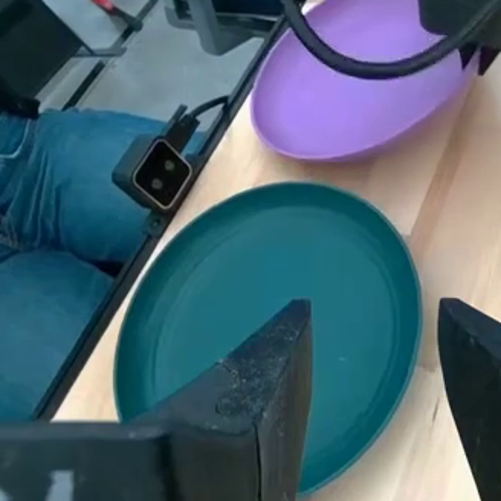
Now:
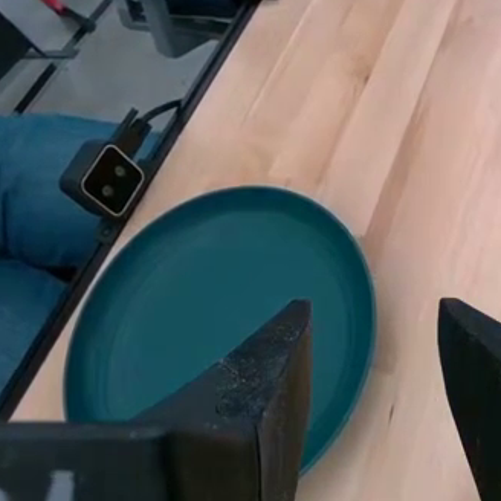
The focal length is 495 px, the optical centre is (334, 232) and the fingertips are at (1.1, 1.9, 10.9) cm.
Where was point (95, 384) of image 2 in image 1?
[143, 379]
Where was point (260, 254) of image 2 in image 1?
[304, 250]
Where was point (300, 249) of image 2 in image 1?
[345, 246]
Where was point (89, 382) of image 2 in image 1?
[137, 378]
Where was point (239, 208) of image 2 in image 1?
[284, 203]
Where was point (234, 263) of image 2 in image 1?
[278, 258]
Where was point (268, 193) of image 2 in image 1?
[312, 188]
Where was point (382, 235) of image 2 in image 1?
[428, 234]
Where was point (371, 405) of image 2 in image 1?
[416, 405]
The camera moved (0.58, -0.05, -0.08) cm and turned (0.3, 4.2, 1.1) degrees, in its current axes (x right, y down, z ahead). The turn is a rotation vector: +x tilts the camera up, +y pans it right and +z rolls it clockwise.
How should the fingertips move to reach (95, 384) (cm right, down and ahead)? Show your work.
Match in image 1: (143, 379)
Lens distortion: small
With the camera's turn undone = (143, 379) rotated by (-0.3, -4.2, -1.1) degrees = (103, 391)
Shift in x = 103 - 95 = 8 px, too small to triangulate
Depth ~ 30.9 cm
Right of the camera ~ -15.1 cm
Down from the camera ~ 9.6 cm
From the fingertips = (right, down, depth) - fingertips = (-15.1, 9.6, 30.9) - (1.1, 1.9, 10.9) = (-16.2, 7.7, 20.0) cm
Between the fingers? no
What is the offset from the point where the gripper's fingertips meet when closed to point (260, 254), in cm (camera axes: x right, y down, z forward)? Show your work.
Match in image 1: (304, 250)
Lens distortion: small
With the camera's turn undone = (304, 250) rotated by (-0.3, -4.2, -1.1) degrees = (268, 254)
Shift in x = 268 - 260 = 8 px, too small to triangulate
Depth ~ 33.0 cm
Right of the camera = (x - centre x) * depth / focal length = (260 - 334) * 33.0 / 495 = -4.9 cm
Down from the camera = (y - centre y) * depth / focal length = (254 - 232) * 33.0 / 495 = 1.5 cm
From the fingertips = (right, down, depth) - fingertips = (-4.9, 1.5, 33.0) - (1.1, 1.9, 10.9) = (-6.0, -0.4, 22.1) cm
Between the fingers? no
